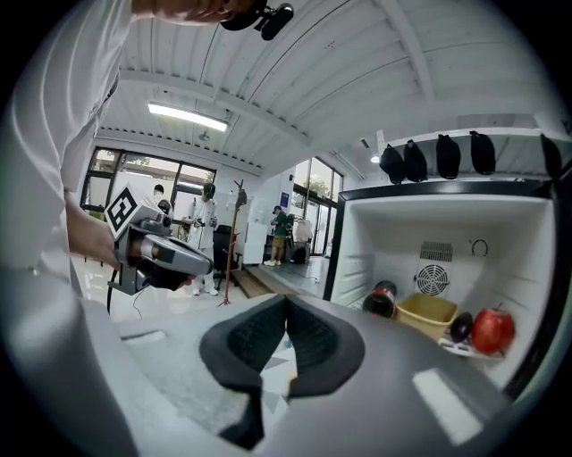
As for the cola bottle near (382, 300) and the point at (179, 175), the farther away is the point at (179, 175).
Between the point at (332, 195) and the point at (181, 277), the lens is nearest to the point at (181, 277).
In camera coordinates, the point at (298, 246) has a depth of 400 cm.
